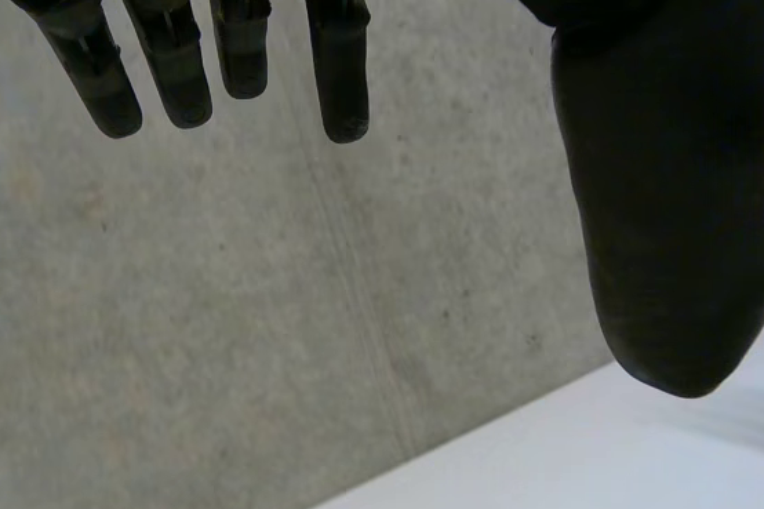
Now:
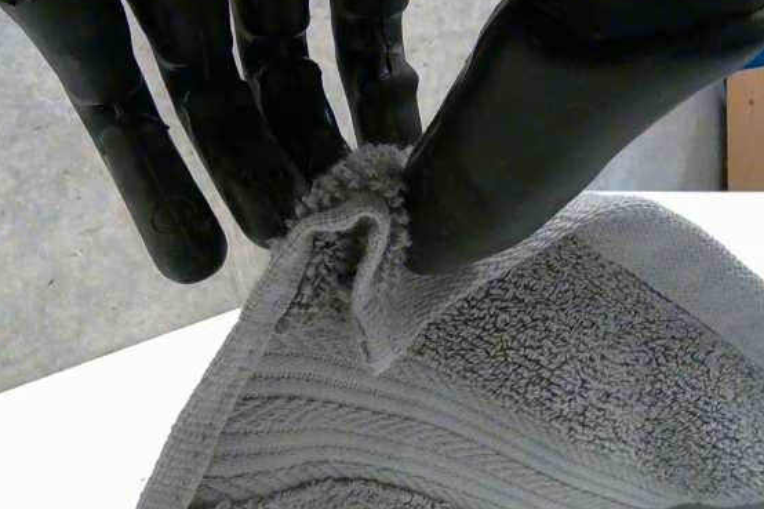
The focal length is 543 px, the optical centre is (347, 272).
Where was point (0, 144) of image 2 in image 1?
[176, 326]
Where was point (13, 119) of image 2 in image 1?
[186, 301]
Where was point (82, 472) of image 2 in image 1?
out of view
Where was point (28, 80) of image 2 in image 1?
[197, 263]
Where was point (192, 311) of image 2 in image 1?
[358, 470]
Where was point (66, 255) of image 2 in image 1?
[236, 426]
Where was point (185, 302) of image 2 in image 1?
[351, 462]
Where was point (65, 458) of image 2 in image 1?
out of view
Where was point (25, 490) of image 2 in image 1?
out of view
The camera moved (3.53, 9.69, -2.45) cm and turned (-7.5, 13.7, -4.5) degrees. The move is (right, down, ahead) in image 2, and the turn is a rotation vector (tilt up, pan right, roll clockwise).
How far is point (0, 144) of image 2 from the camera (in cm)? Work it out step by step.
Same point in image 1: (176, 326)
Lens distortion: small
With the camera's turn undone = (176, 326) rotated by (7.5, -13.7, 4.5) degrees = (18, 236)
Shift in y = 236 - 144 = 92 px
Pixels from centre = 236 - 272 = -36 px
Depth = (focal length × move down - pixels from centre × move ahead) / shift = (543 × 9.69 - (-36) × (-2.45)) / 92 = (5261.67 - 88.2) / 92 = 5173.47 / 92 = 56.2 cm
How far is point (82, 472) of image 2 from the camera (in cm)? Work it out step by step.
Same point in image 1: out of view, so can't triangulate
Depth by eye ≈ 40.5 cm
